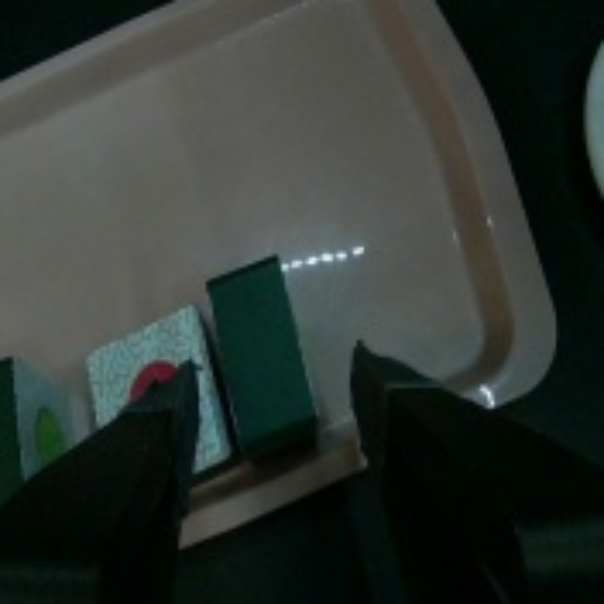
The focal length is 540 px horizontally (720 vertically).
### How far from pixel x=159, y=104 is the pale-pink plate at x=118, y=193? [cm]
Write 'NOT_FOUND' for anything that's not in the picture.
3.5 cm

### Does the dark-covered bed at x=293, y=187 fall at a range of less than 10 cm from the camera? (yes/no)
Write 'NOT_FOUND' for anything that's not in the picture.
NOT_FOUND

